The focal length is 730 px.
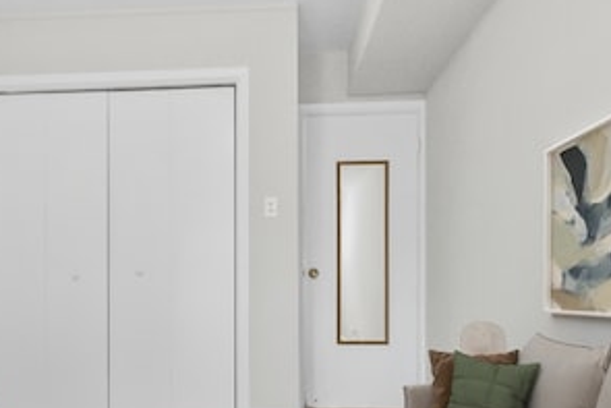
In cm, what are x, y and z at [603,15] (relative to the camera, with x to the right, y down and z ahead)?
(94, -59, 255)

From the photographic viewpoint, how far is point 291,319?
4327 millimetres

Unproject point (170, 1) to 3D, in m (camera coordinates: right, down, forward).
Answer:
(-0.79, -1.17, 4.34)

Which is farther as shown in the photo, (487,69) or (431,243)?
(431,243)

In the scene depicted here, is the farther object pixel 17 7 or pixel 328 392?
pixel 328 392

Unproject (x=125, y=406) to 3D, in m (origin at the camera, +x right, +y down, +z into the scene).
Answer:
(-1.09, 1.23, 4.24)

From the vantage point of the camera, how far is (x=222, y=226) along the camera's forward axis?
14.3 ft

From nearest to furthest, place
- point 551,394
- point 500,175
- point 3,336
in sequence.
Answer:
point 551,394 < point 500,175 < point 3,336

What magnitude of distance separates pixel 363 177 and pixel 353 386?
1452 millimetres

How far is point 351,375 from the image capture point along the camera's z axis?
5.08 metres

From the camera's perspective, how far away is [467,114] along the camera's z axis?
4181 mm

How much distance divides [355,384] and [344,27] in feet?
7.77

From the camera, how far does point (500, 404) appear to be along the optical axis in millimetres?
2427

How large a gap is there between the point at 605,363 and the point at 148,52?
10.4ft

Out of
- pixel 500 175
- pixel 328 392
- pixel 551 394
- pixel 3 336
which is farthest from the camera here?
pixel 328 392

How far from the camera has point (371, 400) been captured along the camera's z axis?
507cm

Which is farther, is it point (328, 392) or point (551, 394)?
point (328, 392)

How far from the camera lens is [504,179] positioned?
11.6ft

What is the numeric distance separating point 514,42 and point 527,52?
17cm

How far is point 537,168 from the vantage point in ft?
10.2

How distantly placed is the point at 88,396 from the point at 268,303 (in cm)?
123

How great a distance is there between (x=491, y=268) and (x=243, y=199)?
147cm

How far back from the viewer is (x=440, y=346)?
15.5 feet
